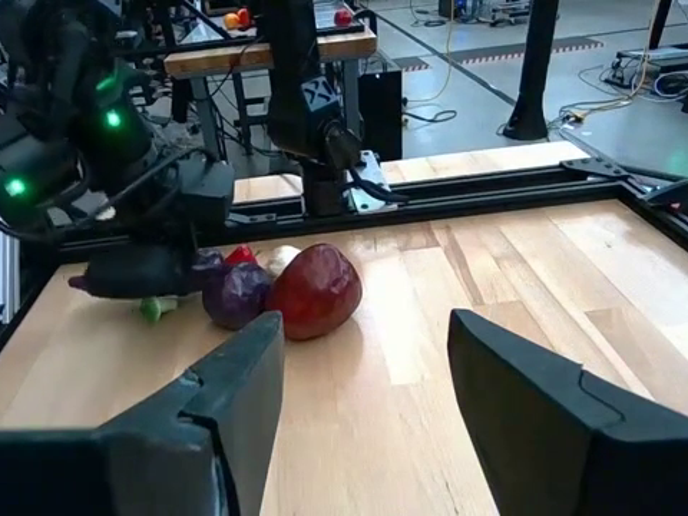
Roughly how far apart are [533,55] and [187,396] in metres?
3.048

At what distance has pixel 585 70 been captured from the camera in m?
3.697

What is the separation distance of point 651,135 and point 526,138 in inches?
27.52

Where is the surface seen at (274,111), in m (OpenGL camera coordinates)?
(-0.077, 0.161, -0.506)

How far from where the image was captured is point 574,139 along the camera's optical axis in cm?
281.8

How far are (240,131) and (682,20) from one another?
3.529 metres

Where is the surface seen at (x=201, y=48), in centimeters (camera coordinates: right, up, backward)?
(-53.2, 78.1, -168.8)

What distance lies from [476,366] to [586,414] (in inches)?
1.12

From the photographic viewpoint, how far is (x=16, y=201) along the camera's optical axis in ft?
1.007

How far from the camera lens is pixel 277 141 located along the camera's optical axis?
0.524 meters

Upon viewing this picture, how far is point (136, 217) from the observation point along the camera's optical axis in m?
0.387

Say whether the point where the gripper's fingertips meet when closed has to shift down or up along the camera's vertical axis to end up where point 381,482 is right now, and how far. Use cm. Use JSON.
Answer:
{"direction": "down", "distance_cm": 13.1}

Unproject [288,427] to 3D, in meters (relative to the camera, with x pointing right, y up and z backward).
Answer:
(-0.042, -0.128, -0.347)

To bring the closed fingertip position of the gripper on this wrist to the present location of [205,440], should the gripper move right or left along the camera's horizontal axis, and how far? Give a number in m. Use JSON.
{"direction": "left", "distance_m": 0.021}

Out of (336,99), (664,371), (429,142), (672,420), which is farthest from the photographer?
(429,142)

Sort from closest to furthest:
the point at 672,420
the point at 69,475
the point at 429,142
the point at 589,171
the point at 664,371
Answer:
the point at 69,475
the point at 672,420
the point at 664,371
the point at 589,171
the point at 429,142

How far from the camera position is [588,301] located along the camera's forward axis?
0.440 meters

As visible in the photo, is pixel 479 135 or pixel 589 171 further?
pixel 479 135

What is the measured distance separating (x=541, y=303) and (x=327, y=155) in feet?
0.881

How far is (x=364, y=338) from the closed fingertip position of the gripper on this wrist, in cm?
31.3

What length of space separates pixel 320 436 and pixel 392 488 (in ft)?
0.206

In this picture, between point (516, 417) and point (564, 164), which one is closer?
point (516, 417)

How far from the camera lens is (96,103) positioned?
322mm

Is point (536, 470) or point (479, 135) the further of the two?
point (479, 135)

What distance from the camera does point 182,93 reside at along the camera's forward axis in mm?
1812

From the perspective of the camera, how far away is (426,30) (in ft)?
16.319

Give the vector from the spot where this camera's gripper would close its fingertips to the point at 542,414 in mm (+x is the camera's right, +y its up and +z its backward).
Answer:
(26, -5, 38)
